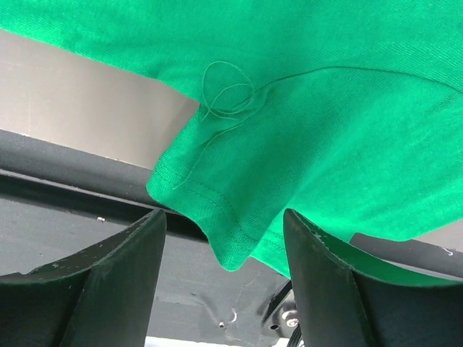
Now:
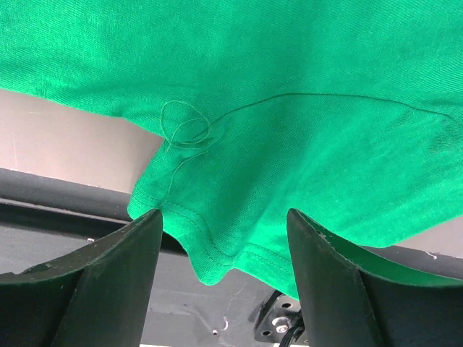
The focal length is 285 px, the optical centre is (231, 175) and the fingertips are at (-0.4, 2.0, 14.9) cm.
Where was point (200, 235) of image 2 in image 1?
[223, 218]
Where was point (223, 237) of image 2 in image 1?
[250, 219]
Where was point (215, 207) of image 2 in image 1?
[242, 188]
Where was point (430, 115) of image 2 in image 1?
out of view
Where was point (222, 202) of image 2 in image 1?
[251, 182]
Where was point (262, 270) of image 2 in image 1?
[279, 259]
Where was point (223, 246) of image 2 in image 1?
[251, 228]
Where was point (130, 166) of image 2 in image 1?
[156, 137]
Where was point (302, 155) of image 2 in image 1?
[341, 135]
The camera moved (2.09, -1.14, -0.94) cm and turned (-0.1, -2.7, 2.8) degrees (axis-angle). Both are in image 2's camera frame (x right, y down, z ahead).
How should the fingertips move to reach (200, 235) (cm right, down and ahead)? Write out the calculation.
Match in image 1: (223, 218)
Lens distortion: small
With the camera's turn undone = (223, 218) rotated by (0.1, 2.7, -2.8) degrees = (239, 218)
Disparity in x = 239 - 200 = 39 px
Pixels from centre = 239 - 231 = 8 px
Depth = (focal length * move right - pixels from centre * move ahead) / disparity = (285 * 2.09 - 8 * (-0.94)) / 39 = (595.65 - (-7.52)) / 39 = 603.17 / 39 = 15.5 cm
Right of the camera = (x - centre x) * depth / focal length = (200 - 231) * 15.5 / 285 = -1.7 cm
Down from the camera = (y - centre y) * depth / focal length = (235 - 175) * 15.5 / 285 = 3.3 cm
Offset = (right, down, depth) - fingertips = (-1.7, 3.3, 15.5) - (-0.4, 2.0, 14.9) = (-1.3, 1.3, 0.6) cm
If I closed now, would that point be between the fingertips? maybe
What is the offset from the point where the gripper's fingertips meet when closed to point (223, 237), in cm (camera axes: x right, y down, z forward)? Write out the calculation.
Match in image 1: (250, 219)
Lens distortion: small
With the camera's turn undone = (250, 219) rotated by (0.1, 2.7, -2.8) degrees = (266, 217)
Disparity in x = 266 - 223 = 43 px
Pixels from centre = 266 - 231 = 35 px
Depth = (focal length * move right - pixels from centre * move ahead) / disparity = (285 * 2.09 - 35 * (-0.94)) / 43 = (595.65 - (-32.9)) / 43 = 628.55 / 43 = 14.6 cm
Right of the camera = (x - centre x) * depth / focal length = (223 - 231) * 14.6 / 285 = -0.4 cm
Down from the camera = (y - centre y) * depth / focal length = (237 - 175) * 14.6 / 285 = 3.2 cm
Offset = (right, down, depth) - fingertips = (-0.4, 3.2, 14.6) - (-0.4, 2.0, 14.9) = (0.0, 1.2, -0.3) cm
If I closed now, would that point be between the fingertips? yes
